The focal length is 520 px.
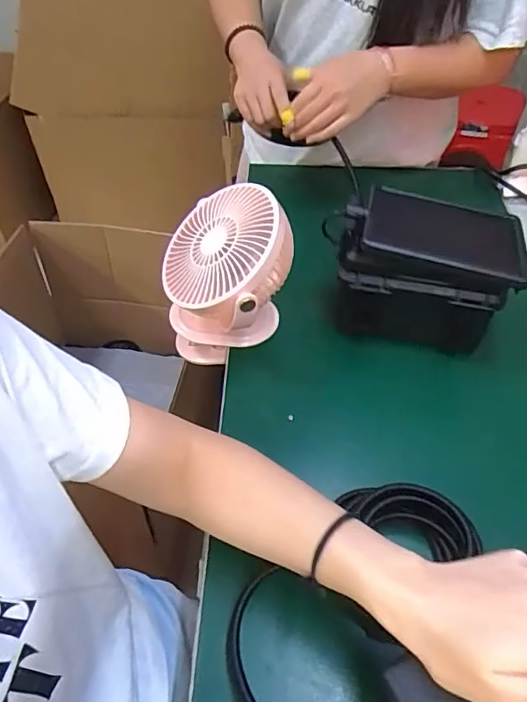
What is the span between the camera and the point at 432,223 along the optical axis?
0.58 metres

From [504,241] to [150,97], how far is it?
1.31m

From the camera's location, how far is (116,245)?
1.21 metres

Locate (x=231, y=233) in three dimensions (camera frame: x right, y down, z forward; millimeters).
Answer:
(-33, -122, 543)

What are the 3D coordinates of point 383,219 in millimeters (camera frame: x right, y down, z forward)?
(136, -150, 594)

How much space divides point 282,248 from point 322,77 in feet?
0.94

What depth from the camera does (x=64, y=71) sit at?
1603mm

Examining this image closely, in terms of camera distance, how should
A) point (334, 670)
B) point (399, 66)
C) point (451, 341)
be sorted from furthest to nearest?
point (399, 66)
point (451, 341)
point (334, 670)

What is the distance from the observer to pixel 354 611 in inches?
16.85

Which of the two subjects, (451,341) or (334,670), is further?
(451,341)

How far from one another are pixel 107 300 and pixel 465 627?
1161mm

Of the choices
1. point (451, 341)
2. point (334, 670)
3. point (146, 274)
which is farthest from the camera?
point (146, 274)

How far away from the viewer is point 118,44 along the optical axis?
1.49m

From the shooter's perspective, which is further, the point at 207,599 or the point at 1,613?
the point at 207,599

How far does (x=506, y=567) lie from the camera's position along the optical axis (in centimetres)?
30.4

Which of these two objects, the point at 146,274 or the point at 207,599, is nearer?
the point at 207,599

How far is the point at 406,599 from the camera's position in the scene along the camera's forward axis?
12.22 inches

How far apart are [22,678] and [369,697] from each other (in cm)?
24.8

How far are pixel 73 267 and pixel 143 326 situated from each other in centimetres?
21.7

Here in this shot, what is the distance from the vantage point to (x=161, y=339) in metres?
1.34

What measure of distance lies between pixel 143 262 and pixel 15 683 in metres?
1.01

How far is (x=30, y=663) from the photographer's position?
0.32 meters

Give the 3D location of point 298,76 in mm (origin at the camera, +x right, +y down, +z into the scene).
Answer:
(46, -362, 690)
